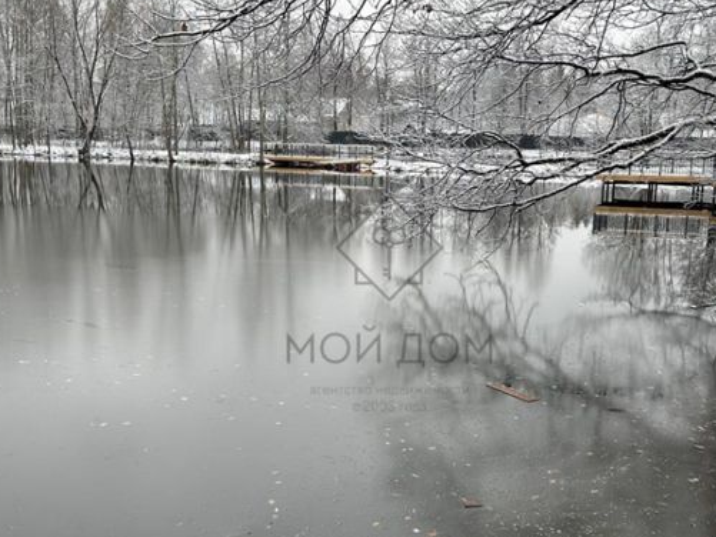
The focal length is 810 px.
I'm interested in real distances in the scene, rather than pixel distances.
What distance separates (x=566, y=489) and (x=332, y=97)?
421 centimetres

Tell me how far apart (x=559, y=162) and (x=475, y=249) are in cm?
1113

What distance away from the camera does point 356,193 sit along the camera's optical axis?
1341 inches

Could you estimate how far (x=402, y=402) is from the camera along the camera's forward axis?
8282mm

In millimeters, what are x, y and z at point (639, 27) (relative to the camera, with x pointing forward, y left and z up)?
(7728, -2697, 2297)

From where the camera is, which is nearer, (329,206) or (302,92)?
(302,92)

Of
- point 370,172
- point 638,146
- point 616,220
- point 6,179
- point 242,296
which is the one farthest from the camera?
point 370,172

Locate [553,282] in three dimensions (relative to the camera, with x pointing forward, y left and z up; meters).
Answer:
(15.50, -3.80, -0.27)

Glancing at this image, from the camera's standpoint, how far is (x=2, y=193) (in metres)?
27.9

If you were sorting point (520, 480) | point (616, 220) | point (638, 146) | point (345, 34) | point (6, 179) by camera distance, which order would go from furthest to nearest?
1. point (6, 179)
2. point (616, 220)
3. point (638, 146)
4. point (520, 480)
5. point (345, 34)

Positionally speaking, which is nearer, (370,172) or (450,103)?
(450,103)

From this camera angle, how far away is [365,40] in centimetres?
519

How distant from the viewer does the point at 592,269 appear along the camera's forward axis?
674 inches

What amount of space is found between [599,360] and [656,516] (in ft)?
14.7

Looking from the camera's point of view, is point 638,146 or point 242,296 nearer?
point 638,146

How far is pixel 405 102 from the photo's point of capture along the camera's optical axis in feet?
27.0

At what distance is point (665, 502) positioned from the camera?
19.6 feet

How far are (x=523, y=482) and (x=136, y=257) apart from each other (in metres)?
11.6

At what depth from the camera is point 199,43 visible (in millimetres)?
4565

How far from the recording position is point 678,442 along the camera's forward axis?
23.8ft

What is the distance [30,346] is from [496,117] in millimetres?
5990

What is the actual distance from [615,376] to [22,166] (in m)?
40.2

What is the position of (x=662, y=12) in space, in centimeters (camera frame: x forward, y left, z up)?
(741, -279, 235)
